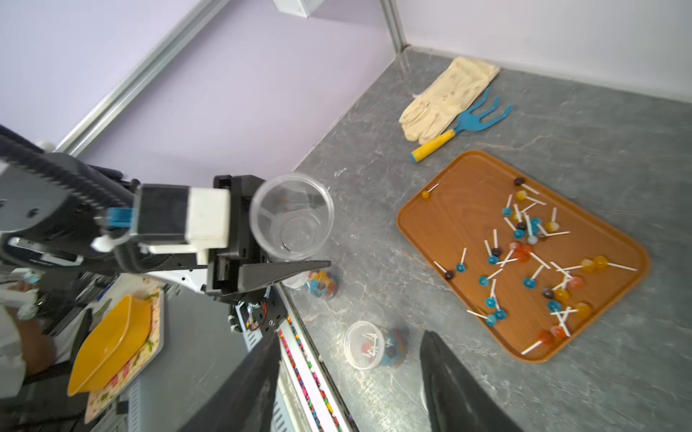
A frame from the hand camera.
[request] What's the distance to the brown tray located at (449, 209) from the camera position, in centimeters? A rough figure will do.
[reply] 47 cm
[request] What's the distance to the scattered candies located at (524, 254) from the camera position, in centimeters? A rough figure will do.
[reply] 37 cm
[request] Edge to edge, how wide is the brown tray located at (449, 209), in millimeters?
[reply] 223 mm
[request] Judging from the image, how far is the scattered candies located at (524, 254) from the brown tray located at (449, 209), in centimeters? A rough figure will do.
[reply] 14 cm
